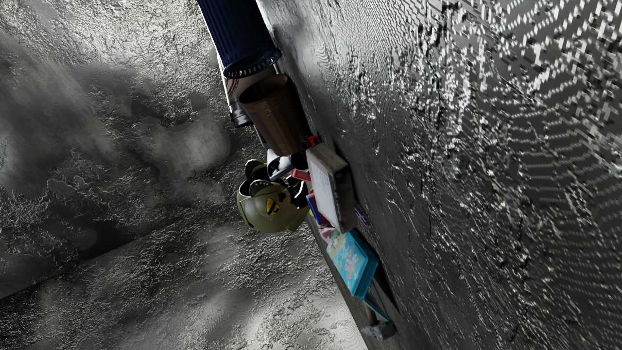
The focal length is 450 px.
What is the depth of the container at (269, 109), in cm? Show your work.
Edge pixels: (255, 82), (300, 150)
True size across the line of sight ≈ 20.0 cm
Size in the image = √((300 − 255)² + (150 − 82)²) = 82 px
Distance from the camera = focal length × true size ÷ size in the image = 450 × 20.0 ÷ 82 = 109.8 cm
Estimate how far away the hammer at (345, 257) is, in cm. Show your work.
Edge pixels: (331, 229), (360, 278)
True size across the line of sight ≈ 16.9 cm
Size in the image = √((360 − 331)² + (278 − 229)²) = 57 px
Distance from the camera = focal length × true size ÷ size in the image = 450 × 16.9 ÷ 57 = 133.4 cm
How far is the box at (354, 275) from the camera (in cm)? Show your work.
Edge pixels: (336, 229), (388, 321)
True size across the line of sight ≈ 24.1 cm
Size in the image = √((388 − 336)² + (321 − 229)²) = 106 px
Distance from the camera = focal length × true size ÷ size in the image = 450 × 24.1 ÷ 106 = 102.3 cm
